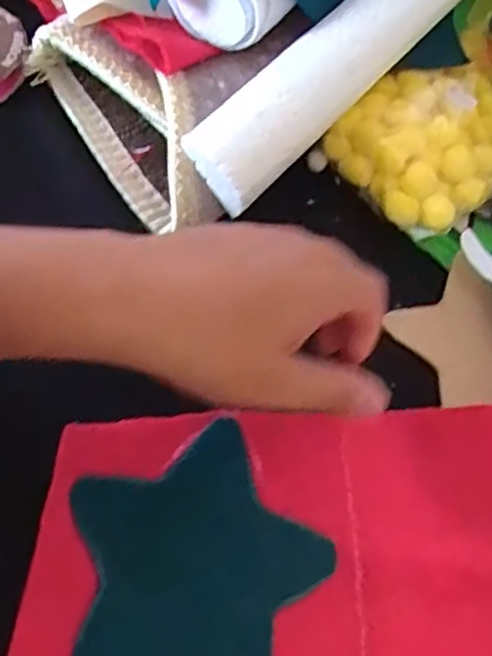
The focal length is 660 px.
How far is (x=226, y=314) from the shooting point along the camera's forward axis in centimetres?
27.0

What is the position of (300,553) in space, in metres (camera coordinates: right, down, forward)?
(0.025, 0.099, 0.330)

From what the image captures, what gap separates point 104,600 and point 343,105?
0.29 m

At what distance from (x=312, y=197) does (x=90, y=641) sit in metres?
0.27

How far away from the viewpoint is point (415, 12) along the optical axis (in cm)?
39.4

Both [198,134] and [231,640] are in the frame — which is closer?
[231,640]

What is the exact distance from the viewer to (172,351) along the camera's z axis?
0.873ft

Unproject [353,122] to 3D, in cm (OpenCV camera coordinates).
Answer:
(7.0, -13.3, 41.3)

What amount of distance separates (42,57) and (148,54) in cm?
7.2

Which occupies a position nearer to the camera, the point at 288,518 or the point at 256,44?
the point at 288,518

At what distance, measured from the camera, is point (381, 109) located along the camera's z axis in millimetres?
420

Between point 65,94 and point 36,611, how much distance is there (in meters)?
0.29

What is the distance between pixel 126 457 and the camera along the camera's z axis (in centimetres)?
33.3

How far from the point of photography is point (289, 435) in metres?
0.35

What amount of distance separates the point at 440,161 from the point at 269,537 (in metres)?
0.24

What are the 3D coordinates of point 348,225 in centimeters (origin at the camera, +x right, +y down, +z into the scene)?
(6.5, -6.5, 41.2)

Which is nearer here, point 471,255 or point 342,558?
point 342,558

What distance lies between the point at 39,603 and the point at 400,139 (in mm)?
315

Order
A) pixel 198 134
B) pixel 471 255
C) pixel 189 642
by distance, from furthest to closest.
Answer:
pixel 471 255
pixel 198 134
pixel 189 642

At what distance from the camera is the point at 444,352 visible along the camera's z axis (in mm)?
391

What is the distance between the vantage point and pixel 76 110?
41.0cm

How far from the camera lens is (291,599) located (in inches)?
12.64

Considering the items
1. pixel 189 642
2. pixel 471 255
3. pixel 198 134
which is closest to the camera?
pixel 189 642
